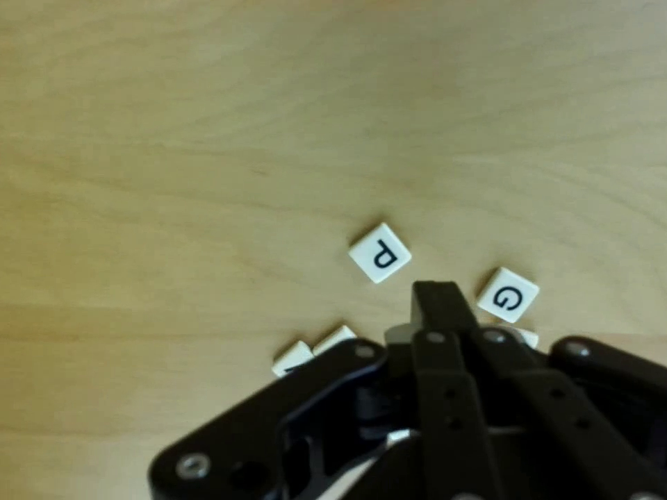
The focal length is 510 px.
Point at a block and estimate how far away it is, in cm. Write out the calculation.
Location: (379, 252)
Endpoints: (365, 236), (394, 272)
Size in the image = √((394 - 365)² + (272 - 236)²) = 46 px
True size ≈ 1.8 cm
Depth = focal length × true size / size in the image = 510 × 1.8 / 46 = 20.0 cm
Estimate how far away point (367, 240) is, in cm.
19.8
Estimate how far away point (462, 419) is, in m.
0.090
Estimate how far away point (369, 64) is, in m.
0.176
